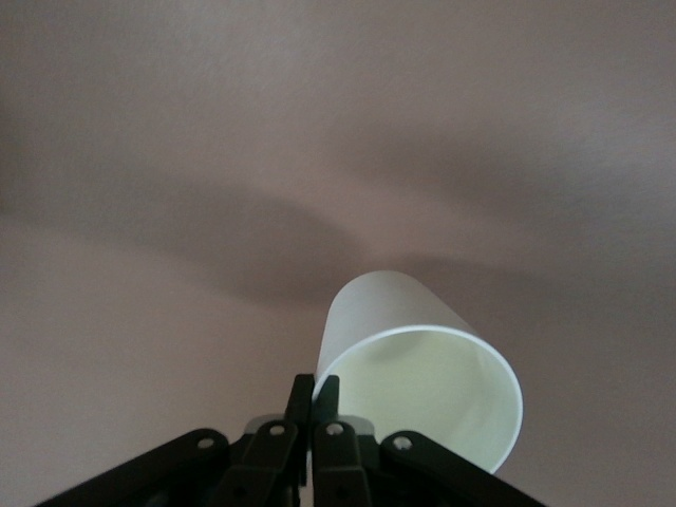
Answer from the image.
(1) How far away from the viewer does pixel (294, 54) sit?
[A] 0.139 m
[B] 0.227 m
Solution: B
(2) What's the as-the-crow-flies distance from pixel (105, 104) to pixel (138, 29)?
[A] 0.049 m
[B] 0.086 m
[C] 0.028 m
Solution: A
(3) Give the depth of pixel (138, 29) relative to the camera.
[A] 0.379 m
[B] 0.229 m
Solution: B
